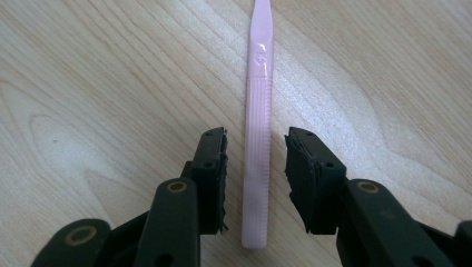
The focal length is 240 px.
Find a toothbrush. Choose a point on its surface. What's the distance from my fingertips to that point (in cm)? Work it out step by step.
Where the fingertips would meet: at (254, 147), depth: about 11.2 cm
Toothbrush: at (257, 94), depth: about 12.3 cm
Ahead = object depth - fingertip depth = 12.3 - 11.2 = 1.1 cm
Right of the fingertips: about 0.2 cm
Down from the fingertips: about -2.6 cm
Total distance = sqrt(ahead^2 + right^2 + down^2) = sqrt(1.1^2 + 0.2^2 + (-2.6)^2) = 2.8 cm
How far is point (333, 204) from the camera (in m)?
0.074
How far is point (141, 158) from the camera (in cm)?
13.0
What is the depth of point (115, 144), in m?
0.131
